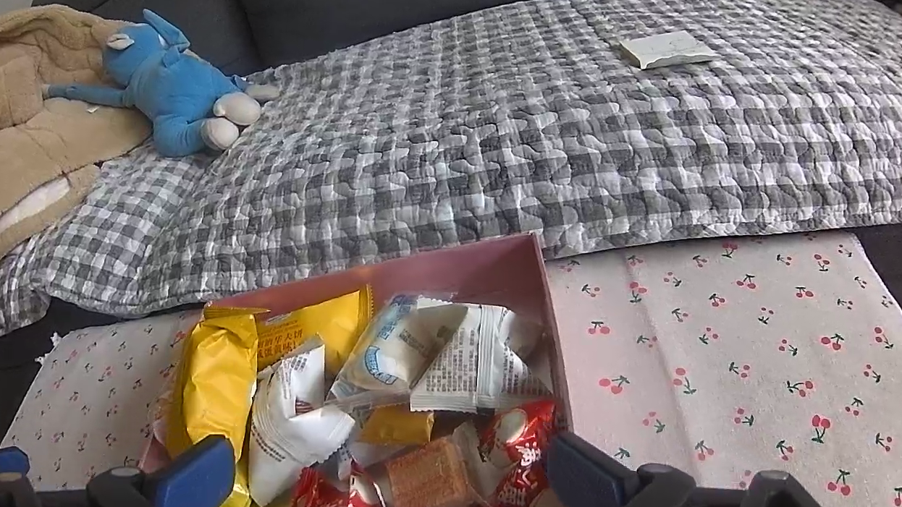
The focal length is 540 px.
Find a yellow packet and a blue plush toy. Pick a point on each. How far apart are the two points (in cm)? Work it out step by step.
Yellow packet: pixel (393, 423), depth ≈ 28.5 cm
Blue plush toy: pixel (196, 106), depth ≈ 67.6 cm
Difference in the image plane ≈ 44.2 cm
Depth difference = 67.6 - 28.5 = 39.1 cm
Total distance = √(difference in the image plane² + depth difference²) = √(44.2² + 39.1²) = 59.0 cm
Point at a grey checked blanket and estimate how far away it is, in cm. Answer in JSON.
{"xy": [831, 116], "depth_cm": 29.9}
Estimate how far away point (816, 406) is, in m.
0.229
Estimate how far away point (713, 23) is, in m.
0.458
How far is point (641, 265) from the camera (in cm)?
34.7
